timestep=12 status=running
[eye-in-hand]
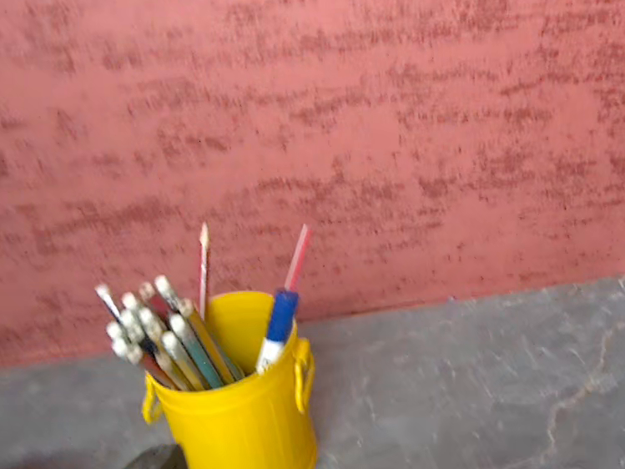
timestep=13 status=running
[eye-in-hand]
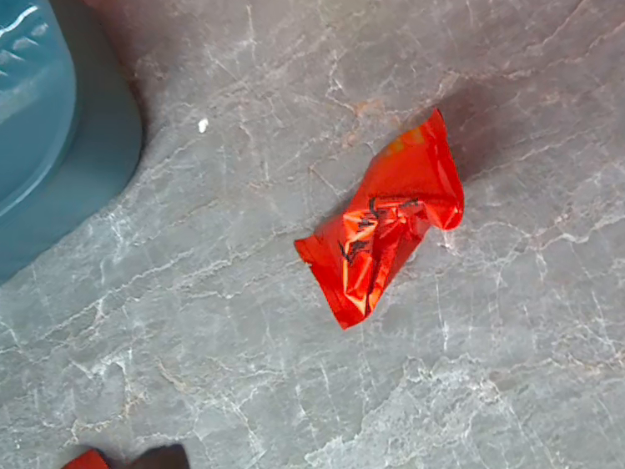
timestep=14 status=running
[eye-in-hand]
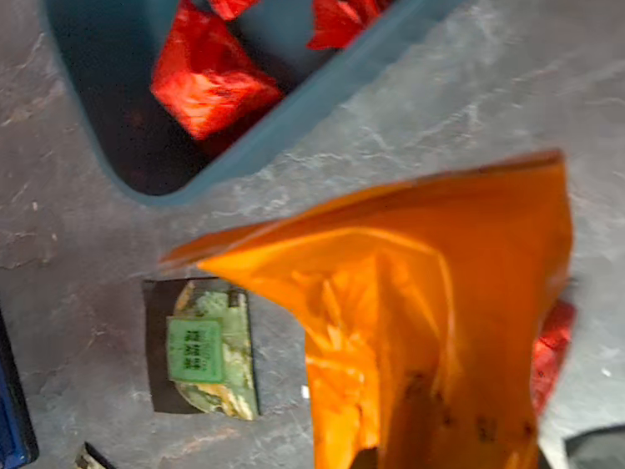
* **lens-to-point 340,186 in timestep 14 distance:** 310 mm
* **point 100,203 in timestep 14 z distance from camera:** 432 mm
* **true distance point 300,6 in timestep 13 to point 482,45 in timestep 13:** 109 mm
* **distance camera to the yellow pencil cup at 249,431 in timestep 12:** 399 mm
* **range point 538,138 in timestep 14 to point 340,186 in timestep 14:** 112 mm
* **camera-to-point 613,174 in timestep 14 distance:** 223 mm
